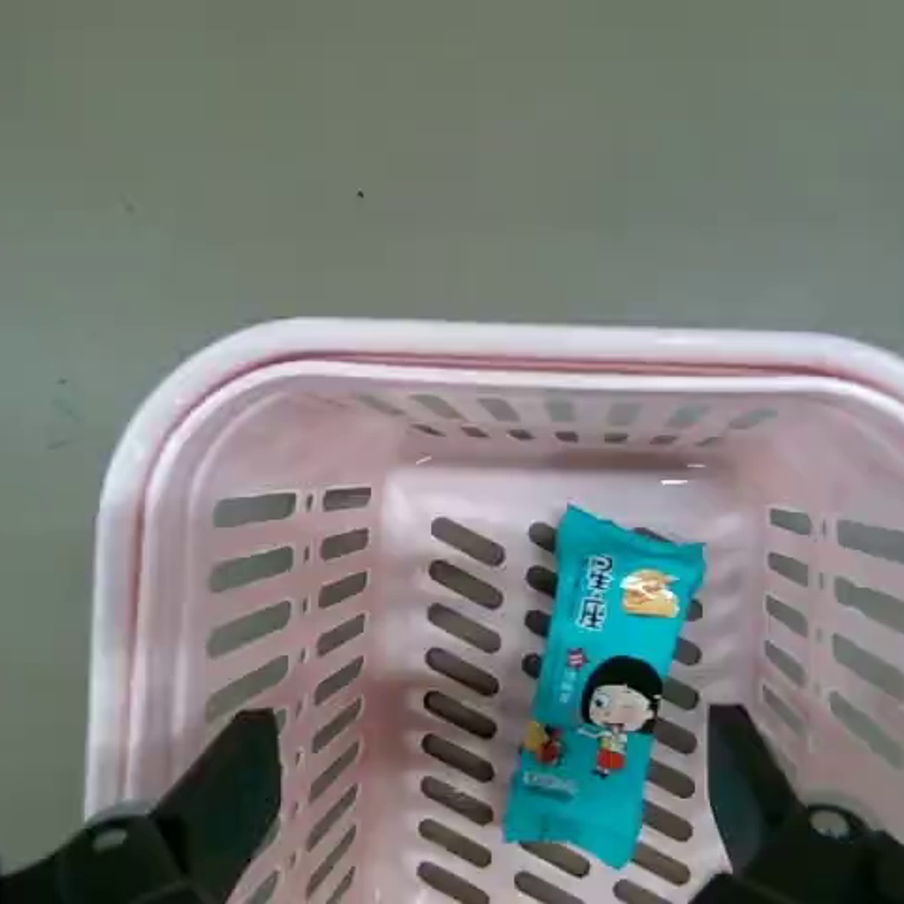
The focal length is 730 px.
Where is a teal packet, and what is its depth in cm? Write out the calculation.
Pixel: (626, 584)
Edge pixels: (559, 841), (635, 534)
Size in pixels = sqrt((635 - 559)^2 + (841 - 534)^2) = 316 px
Physical size: about 11.9 cm
Distance = focal length * physical size / size in pixels = 730 * 11.9 / 316 = 27.5 cm
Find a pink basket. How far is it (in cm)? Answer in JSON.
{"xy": [334, 498], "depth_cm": 25.4}
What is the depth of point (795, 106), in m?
0.30
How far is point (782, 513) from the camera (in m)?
0.26
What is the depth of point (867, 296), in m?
0.30
